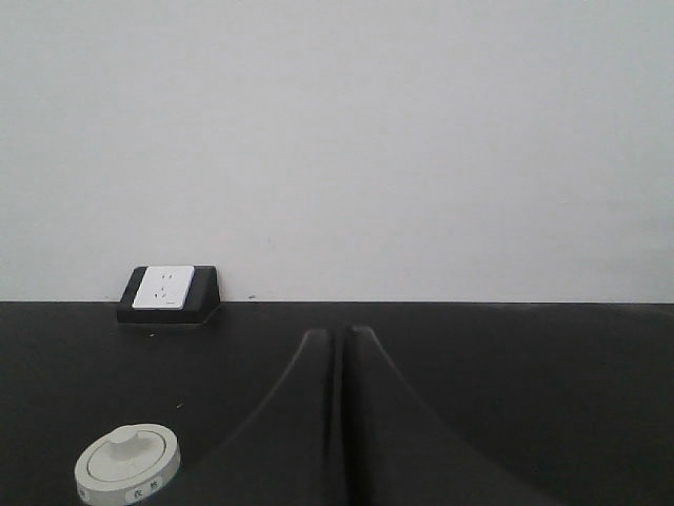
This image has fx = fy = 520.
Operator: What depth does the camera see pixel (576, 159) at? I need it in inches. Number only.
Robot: 31.3
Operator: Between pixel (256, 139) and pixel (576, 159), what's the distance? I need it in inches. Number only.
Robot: 19.6
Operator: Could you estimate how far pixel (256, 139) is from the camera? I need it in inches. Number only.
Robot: 33.0
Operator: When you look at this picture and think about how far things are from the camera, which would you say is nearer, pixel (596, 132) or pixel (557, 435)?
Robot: pixel (557, 435)
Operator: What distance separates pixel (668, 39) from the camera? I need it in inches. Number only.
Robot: 28.6
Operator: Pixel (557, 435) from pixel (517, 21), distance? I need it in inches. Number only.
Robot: 21.5
